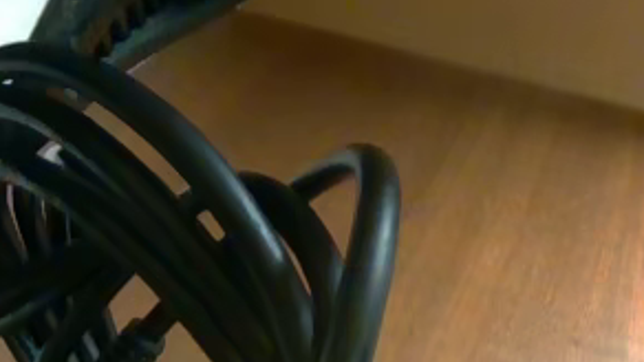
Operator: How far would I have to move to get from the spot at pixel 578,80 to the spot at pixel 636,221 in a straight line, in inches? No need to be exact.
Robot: 10 in.
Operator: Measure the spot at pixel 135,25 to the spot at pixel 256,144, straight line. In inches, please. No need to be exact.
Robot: 26 in.
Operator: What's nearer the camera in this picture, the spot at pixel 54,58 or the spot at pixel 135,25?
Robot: The spot at pixel 54,58.
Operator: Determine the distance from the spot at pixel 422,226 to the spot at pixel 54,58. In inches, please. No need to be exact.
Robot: 24 in.
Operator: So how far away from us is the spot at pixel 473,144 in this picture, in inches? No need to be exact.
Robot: 33 in.
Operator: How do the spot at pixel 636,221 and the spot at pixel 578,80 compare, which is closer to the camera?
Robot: The spot at pixel 636,221.
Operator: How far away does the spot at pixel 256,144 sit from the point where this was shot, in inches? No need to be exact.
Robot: 32 in.
